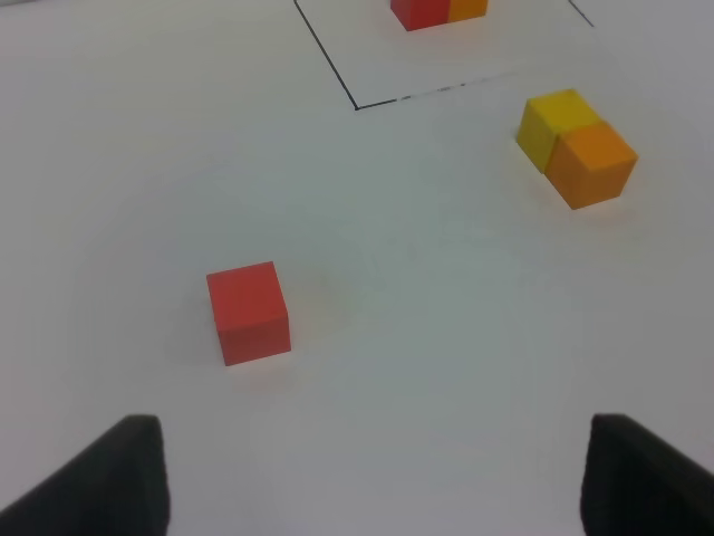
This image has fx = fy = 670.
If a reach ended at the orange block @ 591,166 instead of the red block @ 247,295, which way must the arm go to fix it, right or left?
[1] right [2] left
2
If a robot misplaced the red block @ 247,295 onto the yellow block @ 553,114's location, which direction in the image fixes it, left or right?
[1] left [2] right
1
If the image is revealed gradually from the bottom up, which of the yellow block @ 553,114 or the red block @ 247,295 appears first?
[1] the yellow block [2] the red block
2
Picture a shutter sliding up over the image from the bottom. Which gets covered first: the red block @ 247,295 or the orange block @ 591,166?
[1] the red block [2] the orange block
1
